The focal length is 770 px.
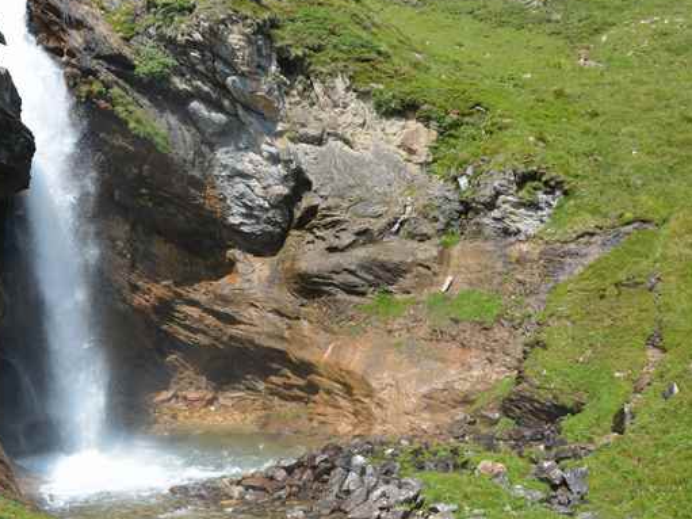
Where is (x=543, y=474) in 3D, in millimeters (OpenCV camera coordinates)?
(5992, 6548, 23788)

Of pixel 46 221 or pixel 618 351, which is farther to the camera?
pixel 46 221

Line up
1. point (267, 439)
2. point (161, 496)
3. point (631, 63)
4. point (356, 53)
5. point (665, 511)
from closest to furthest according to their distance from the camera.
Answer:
point (665, 511) < point (161, 496) < point (267, 439) < point (356, 53) < point (631, 63)

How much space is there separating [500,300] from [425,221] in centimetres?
539

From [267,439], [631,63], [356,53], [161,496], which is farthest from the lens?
[631,63]

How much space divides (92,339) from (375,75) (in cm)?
1971

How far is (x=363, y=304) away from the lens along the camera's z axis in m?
34.8

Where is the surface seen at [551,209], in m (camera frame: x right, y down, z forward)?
(9.21, -2.25, 35.03)

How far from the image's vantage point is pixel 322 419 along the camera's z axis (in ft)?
112

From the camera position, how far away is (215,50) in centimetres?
3731

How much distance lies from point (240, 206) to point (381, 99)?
9.29 metres

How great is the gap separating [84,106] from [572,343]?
24.0m

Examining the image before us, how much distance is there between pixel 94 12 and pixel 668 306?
97.9 ft

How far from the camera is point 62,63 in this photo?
36.4 metres

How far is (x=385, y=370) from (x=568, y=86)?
2256 centimetres

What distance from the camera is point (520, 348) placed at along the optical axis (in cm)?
3111

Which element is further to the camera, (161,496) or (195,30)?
(195,30)

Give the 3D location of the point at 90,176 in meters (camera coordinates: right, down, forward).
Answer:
(-12.20, -3.94, 36.06)

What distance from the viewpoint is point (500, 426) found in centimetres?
2851

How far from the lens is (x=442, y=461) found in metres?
25.3

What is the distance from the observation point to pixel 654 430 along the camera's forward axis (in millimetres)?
23965

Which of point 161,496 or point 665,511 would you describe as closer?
point 665,511

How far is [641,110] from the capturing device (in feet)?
131
